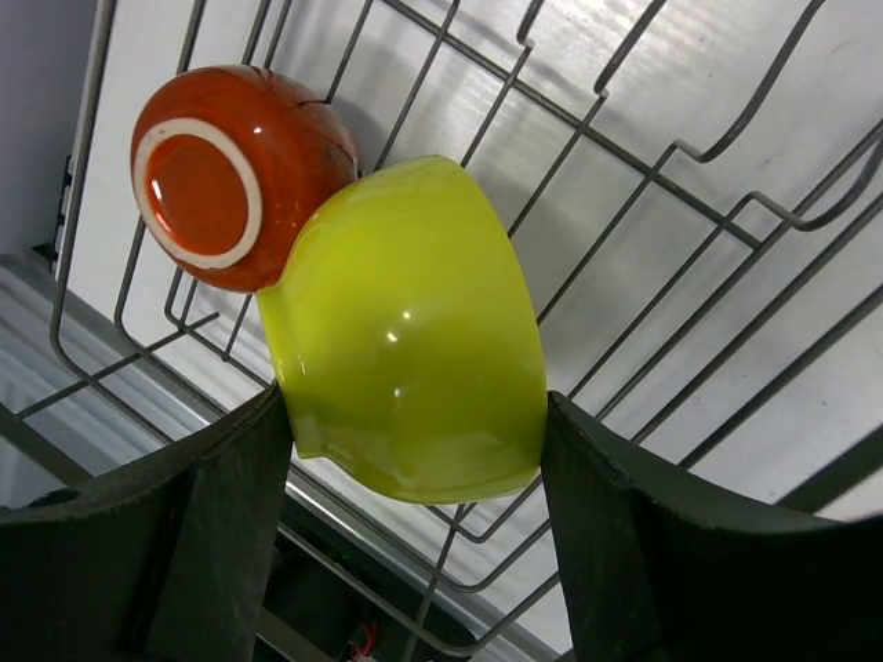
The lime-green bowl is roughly 6 centimetres across.
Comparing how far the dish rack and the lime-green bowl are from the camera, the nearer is the lime-green bowl.
